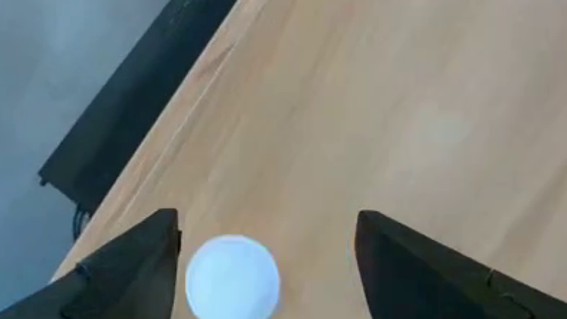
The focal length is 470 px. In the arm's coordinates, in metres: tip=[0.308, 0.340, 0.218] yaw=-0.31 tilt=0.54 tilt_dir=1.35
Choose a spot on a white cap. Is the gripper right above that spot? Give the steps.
White cap: pixel (233, 272)
Where the gripper would land: (271, 235)
Offset right in the picture ≈ -0.012 m
Offset up in the picture ≈ -0.010 m
Picture right, in the arm's axes = (cos(yaw), sin(yaw)) = (cos(-0.31), sin(-0.31)) = (0.952, -0.305)
Picture up, in the arm's axes = (-sin(yaw), cos(yaw)) = (0.305, 0.952)
Move = offset right × picture right + offset up × picture up = -0.012 × (0.952, -0.305) + (-0.010) × (0.305, 0.952) = (-0.014, -0.006) m
Goal = tip + move = (0.308, 0.340) + (-0.014, -0.006) = (0.294, 0.334) m
Distance to move = √((-0.014)² + (-0.006)²) = 0.015 m
Lined up (within 0.02 m)? 0.015 < 0.02, so yes
